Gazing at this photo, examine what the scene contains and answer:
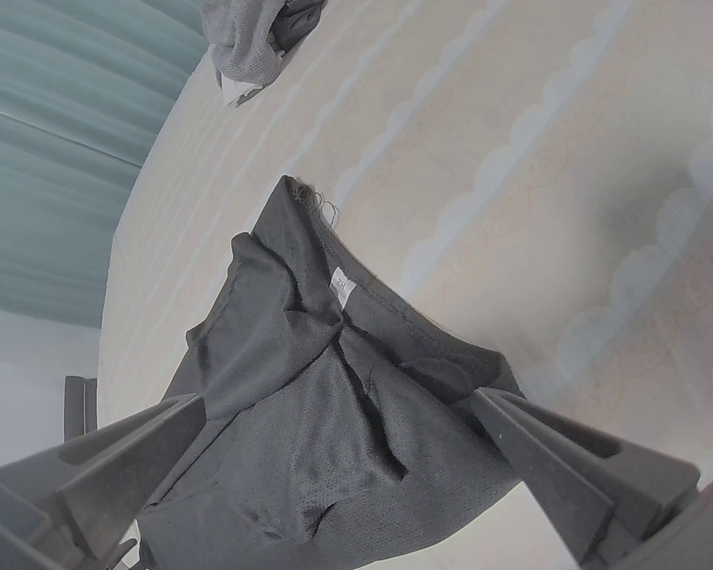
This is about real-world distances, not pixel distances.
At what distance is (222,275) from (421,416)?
223mm

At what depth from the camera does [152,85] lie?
978mm

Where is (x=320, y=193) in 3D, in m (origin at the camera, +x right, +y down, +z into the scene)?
(-0.025, -0.065, 0.195)

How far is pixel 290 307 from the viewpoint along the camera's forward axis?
172 mm

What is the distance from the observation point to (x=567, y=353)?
3.69 inches

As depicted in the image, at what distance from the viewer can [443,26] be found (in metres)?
0.149

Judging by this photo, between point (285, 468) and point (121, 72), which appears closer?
point (285, 468)

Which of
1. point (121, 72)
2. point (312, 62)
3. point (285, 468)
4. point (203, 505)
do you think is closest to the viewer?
point (285, 468)

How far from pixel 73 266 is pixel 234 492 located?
220.9 centimetres

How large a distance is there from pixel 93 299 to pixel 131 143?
1.329 metres

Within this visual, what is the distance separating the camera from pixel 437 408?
112 mm

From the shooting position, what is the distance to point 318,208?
0.635 feet

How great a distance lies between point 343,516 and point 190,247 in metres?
0.339

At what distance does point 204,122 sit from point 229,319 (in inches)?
17.83

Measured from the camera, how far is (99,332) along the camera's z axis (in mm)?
1896

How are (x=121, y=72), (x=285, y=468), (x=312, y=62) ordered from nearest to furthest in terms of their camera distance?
(x=285, y=468), (x=312, y=62), (x=121, y=72)

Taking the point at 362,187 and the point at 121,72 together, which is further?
the point at 121,72

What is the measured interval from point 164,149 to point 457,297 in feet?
3.135

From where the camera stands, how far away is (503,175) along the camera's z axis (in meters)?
0.119

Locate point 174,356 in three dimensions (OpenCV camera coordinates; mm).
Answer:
(-222, 93, 310)

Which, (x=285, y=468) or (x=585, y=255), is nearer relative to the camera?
(x=585, y=255)

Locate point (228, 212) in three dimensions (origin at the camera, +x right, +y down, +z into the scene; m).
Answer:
(-0.136, -0.076, 0.281)

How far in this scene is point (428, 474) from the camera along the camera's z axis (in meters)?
0.108
